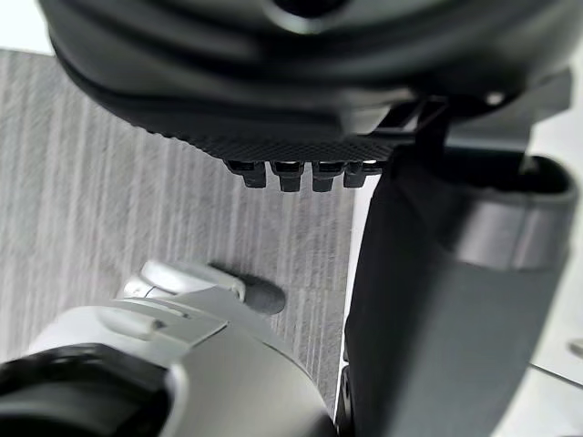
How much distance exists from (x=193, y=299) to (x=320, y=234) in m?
0.482

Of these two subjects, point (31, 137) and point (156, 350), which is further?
point (31, 137)

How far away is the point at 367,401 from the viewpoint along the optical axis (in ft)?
0.205

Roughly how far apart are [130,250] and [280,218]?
0.964 feet

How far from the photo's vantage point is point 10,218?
0.491 m

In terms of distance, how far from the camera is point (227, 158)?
90 millimetres

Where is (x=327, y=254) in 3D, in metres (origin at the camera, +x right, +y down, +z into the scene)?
(0.053, 0.048, 0.585)

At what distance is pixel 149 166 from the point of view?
51.9 centimetres

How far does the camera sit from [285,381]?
86 millimetres

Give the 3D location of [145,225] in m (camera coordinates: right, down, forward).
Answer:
(-0.305, -0.014, 0.521)

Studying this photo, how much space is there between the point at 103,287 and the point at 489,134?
637 mm

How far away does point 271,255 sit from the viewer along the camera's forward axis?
0.567 m

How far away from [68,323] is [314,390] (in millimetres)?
77

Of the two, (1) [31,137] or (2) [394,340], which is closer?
(2) [394,340]

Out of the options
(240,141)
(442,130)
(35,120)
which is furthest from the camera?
(35,120)

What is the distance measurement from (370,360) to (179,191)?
1.784 ft

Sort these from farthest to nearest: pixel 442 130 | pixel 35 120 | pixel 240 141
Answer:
pixel 35 120 > pixel 240 141 > pixel 442 130

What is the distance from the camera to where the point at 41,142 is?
49.2 centimetres

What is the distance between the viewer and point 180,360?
0.071m

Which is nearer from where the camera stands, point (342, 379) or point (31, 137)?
point (342, 379)

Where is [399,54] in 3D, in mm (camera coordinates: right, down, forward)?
(15, -27, 41)

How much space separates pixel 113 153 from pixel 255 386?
587 mm

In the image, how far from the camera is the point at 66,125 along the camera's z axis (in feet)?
1.630
